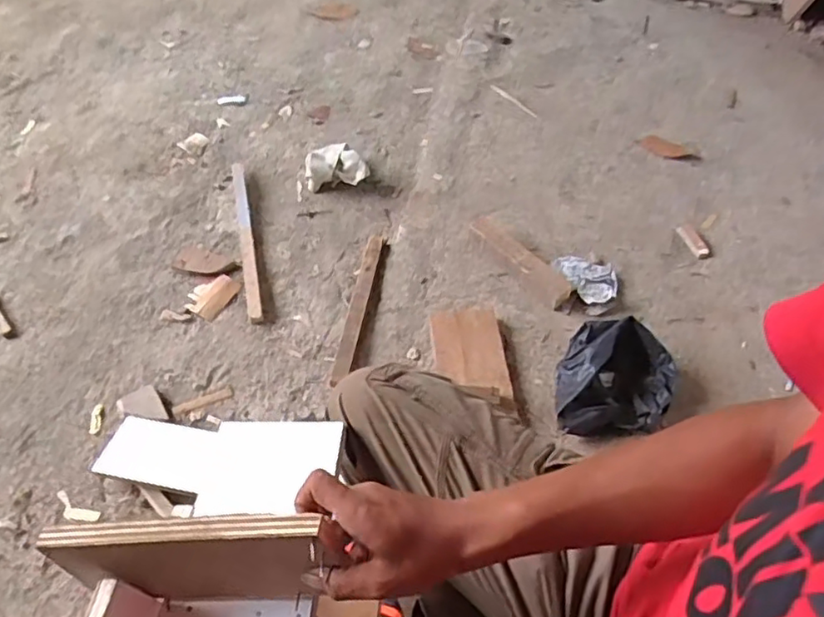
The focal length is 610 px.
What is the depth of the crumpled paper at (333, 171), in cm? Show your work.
Opposite edges: (304, 176), (368, 165)
Real span ~ 14.0 cm
Apparent span = sqrt((368 - 304)**2 + (176 - 165)**2) = 65 px
Depth = focal length * real span / apparent span = 610 * 14.0 / 65 = 131.4 cm
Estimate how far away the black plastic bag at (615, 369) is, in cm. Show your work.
Opposite edges: (613, 319), (613, 436)
Real span ~ 19.1 cm
Apparent span = 436 - 319 = 117 px
Depth = focal length * real span / apparent span = 610 * 19.1 / 117 = 99.6 cm
